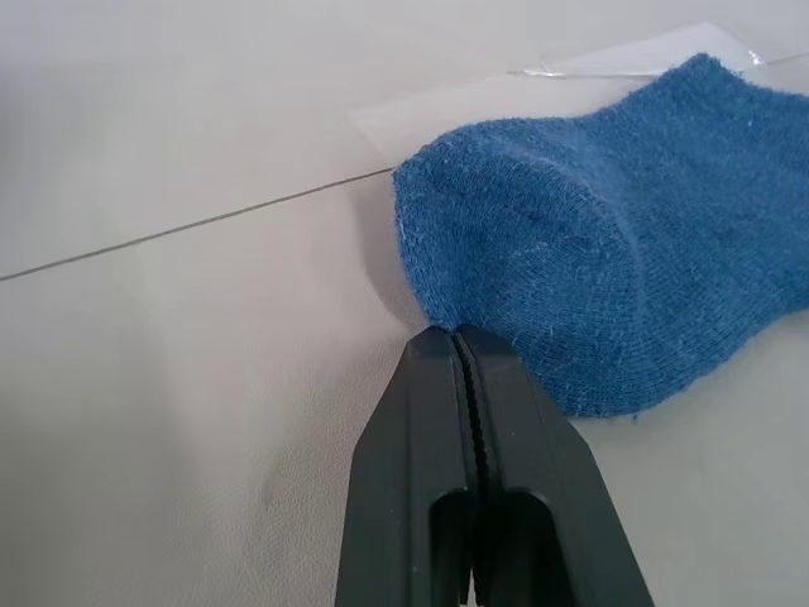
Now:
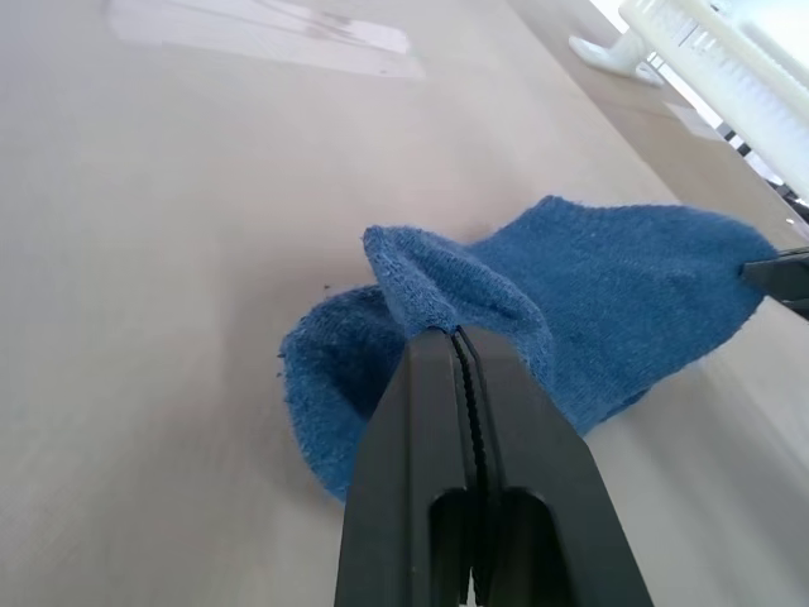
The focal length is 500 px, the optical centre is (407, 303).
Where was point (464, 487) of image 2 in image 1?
on the gripper
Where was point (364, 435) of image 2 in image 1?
on the gripper
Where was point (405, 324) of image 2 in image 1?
moved
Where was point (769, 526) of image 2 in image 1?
out of view
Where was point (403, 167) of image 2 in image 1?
out of view
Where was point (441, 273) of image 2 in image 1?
moved
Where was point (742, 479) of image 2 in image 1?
out of view
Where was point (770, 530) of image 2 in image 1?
out of view
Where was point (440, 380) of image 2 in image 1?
on the gripper
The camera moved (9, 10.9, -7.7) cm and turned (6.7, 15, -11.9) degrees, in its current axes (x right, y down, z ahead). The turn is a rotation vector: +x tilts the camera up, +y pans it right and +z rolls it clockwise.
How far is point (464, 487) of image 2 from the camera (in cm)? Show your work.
Match in image 1: it moves with the camera, so can't triangulate
Estimated depth: about 5.8 cm
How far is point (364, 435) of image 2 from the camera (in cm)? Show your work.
Match in image 1: it moves with the camera, so can't triangulate
Estimated depth: about 6.5 cm
